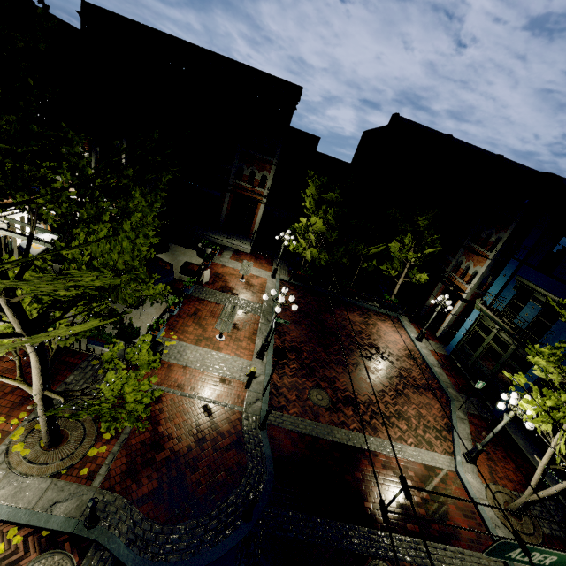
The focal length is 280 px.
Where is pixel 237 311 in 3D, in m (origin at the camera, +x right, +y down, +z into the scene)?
(-2.48, 1.56, 15.39)

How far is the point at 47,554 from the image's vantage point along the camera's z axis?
5.74m

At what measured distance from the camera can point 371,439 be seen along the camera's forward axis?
10891 mm

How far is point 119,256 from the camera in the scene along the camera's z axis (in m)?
3.78

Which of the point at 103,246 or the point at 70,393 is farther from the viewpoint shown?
the point at 70,393

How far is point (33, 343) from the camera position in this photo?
451cm

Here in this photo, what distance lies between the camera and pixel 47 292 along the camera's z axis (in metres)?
3.92

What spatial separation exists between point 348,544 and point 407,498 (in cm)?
638

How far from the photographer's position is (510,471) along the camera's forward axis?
11.6m

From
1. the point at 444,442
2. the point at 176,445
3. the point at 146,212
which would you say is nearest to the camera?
the point at 146,212

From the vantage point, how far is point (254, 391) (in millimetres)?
10953

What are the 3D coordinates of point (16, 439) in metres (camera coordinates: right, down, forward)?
(-6.73, 3.96, 7.14)

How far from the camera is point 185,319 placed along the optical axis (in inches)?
527

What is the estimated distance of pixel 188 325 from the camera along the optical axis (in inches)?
518

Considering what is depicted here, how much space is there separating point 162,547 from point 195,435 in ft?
8.79

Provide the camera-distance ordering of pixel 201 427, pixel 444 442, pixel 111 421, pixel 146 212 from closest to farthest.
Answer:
pixel 146 212 < pixel 111 421 < pixel 201 427 < pixel 444 442

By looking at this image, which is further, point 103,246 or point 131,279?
point 103,246

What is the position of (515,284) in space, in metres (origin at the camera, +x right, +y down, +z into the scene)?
(13.25, 0.08, 16.16)

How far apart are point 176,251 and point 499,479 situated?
20318mm

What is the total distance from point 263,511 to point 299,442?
251 cm

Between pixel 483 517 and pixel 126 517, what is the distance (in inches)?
430

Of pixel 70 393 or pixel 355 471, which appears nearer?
pixel 70 393

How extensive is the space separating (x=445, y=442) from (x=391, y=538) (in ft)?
36.3
